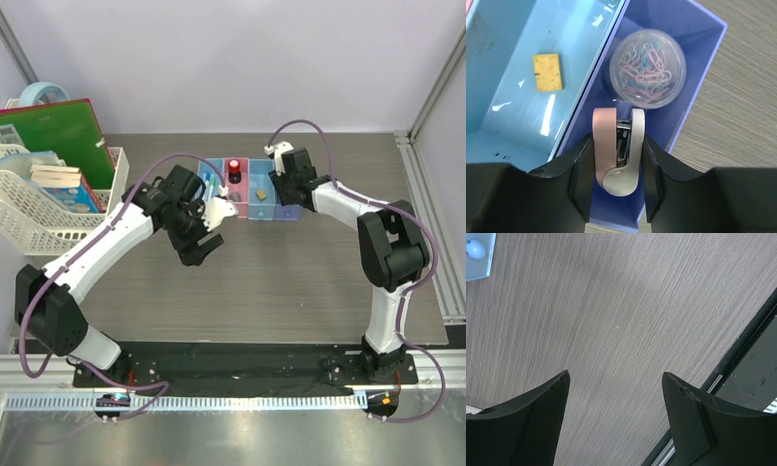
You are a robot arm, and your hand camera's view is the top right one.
1. How far does the camera sit from the spot at pixel (715, 16)?
13.3 cm
2. Can you tell how far the spot at pixel (487, 131) is from the camera?
17.3 cm
3. Depth reading at the pink-white clip located at (615, 145)?
12.7 cm
4. How much deeper does the spot at pixel (643, 204) sit in the image than the spot at pixel (585, 193)?
4.2 cm
5. how far past the spot at pixel (593, 175) is the spot at pixel (676, 37), depth-wise
5.8 cm
6. In this image, is the purple-blue bin located at (698, 44) over 11 cm away from the camera?
yes
